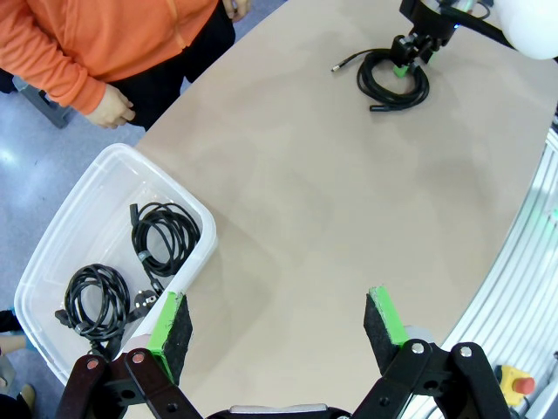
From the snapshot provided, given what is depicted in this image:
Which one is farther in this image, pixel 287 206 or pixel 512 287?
pixel 512 287

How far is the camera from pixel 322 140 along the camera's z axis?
1.604 ft

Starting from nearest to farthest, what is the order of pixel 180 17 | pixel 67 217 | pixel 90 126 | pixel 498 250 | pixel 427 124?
pixel 67 217 < pixel 498 250 < pixel 427 124 < pixel 180 17 < pixel 90 126

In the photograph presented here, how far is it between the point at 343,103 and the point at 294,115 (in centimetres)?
8.5

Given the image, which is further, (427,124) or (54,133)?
(54,133)

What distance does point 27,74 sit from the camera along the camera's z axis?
402 mm

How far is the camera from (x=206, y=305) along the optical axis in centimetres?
45.3

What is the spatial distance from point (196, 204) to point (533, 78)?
0.731m

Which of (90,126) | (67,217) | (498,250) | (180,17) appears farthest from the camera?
(90,126)

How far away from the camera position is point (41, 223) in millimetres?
1475

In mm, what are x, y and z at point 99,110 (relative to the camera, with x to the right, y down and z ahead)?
(-351, -207, 531)

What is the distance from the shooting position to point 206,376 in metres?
0.431

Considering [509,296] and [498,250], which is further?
[509,296]

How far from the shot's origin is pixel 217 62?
537mm

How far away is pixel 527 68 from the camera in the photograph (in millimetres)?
490

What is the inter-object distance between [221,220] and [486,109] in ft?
1.705

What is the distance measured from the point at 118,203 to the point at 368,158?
0.405m

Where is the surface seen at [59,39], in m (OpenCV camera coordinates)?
(-0.397, -0.319, 0.410)

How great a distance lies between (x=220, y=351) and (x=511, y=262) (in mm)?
618

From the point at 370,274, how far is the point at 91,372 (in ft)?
1.354

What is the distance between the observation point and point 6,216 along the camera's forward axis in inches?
59.62

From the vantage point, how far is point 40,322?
0.395 metres

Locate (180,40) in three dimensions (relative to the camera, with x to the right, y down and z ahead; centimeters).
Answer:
(-20.6, -36.6, 57.1)
